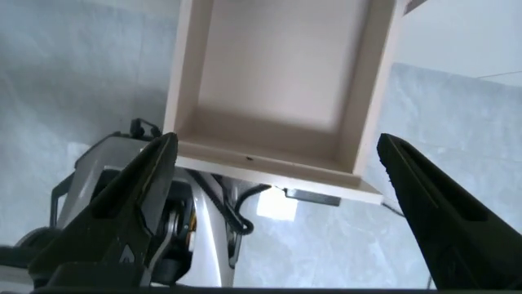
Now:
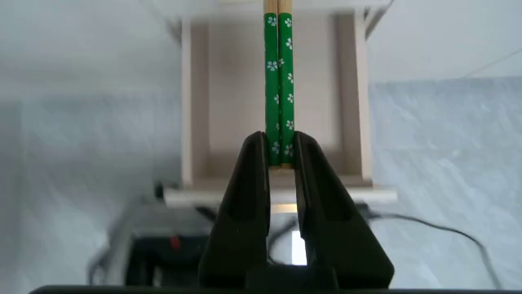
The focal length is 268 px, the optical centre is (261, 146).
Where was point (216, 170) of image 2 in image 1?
[201, 124]
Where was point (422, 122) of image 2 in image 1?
[420, 112]
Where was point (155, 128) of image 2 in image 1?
[140, 55]
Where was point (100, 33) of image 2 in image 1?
out of view
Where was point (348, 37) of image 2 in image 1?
[382, 11]
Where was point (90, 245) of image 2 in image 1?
[57, 163]
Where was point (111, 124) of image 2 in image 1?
[90, 38]
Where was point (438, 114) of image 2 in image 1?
[438, 109]
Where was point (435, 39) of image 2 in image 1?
[473, 35]
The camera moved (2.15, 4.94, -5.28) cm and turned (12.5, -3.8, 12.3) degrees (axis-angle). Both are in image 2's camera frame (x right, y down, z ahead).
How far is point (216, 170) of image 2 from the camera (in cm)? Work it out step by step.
In image 1: (201, 124)
Lens distortion: small
With the camera's turn undone = (201, 124) rotated by (-12.5, 3.8, -12.3) degrees = (222, 194)
Disparity in y = 194 - 170 = 24 px
Pixels from centre = 194 - 146 = 48 px
Depth = (focal length * move down - pixels from centre * move ahead) / disparity = (268 * 4.94 - 48 * (-5.28)) / 24 = (1323.92 - (-253.44)) / 24 = 1577.36 / 24 = 65.7 cm
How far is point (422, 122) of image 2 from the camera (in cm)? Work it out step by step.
In image 1: (420, 112)
Lens distortion: small
With the camera's turn undone = (420, 112) rotated by (-12.5, 3.8, -12.3) degrees = (437, 134)
Disparity in x = 437 - 422 = 15 px
Pixels from centre = 437 - 261 = 176 px
Depth = (focal length * move right - pixels from centre * move ahead) / disparity = (268 * 2.15 - 176 * (-5.28)) / 15 = (576.2 - (-929.28)) / 15 = 1505.48 / 15 = 100.4 cm
